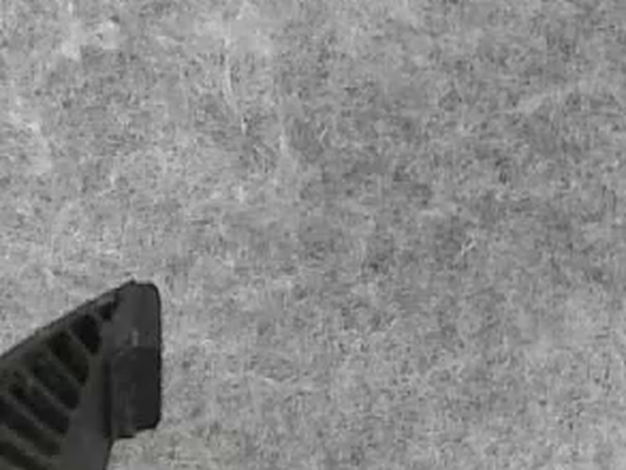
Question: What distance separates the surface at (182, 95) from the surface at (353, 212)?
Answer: 48mm.

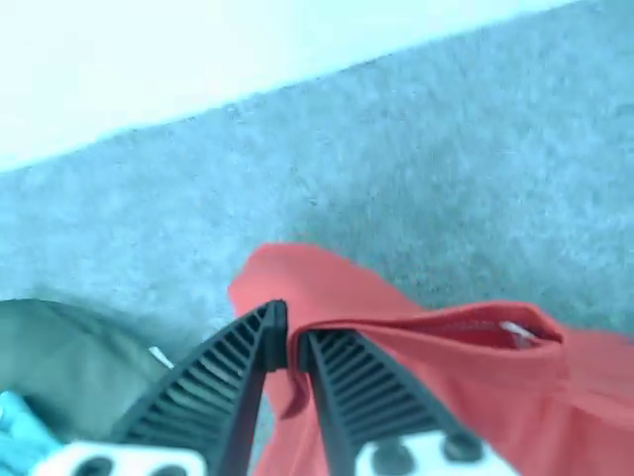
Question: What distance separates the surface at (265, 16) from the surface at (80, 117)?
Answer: 161mm.

